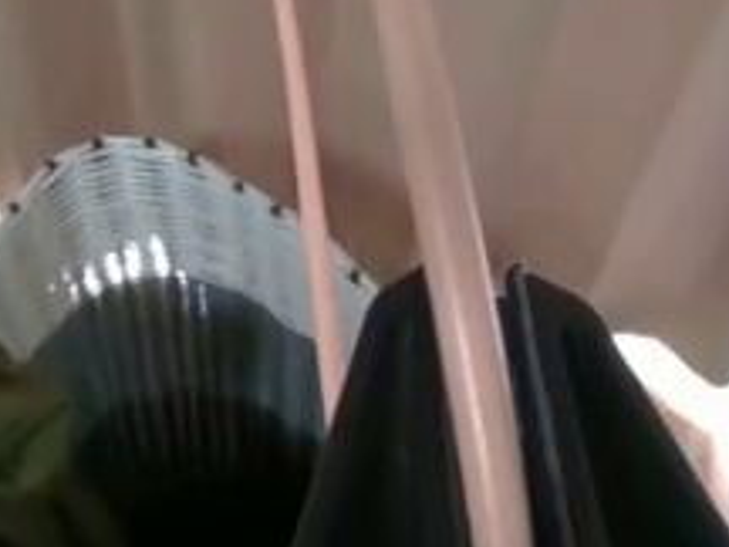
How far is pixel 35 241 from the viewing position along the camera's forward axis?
0.771 metres

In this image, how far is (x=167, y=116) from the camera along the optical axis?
996mm

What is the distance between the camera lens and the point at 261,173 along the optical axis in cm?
104.1

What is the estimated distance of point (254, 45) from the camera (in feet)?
2.957

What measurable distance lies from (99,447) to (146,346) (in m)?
0.104

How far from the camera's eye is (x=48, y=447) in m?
0.641

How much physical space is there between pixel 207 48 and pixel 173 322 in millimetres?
227

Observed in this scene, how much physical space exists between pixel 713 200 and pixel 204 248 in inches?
18.39

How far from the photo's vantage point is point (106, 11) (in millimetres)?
899

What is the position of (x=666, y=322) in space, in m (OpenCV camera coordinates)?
(0.326, 0.053, 1.160)

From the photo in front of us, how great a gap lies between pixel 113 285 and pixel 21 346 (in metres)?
0.100

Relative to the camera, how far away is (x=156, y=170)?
806 mm

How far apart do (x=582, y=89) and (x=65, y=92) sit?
44.4 cm

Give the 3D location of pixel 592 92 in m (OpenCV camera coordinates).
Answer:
(0.189, -0.147, 0.903)

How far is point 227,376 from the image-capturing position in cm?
97.8

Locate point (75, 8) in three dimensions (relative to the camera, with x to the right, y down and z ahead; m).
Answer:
(-0.225, -0.208, 0.888)

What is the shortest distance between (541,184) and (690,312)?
24.2 cm

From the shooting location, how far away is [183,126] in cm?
100.1
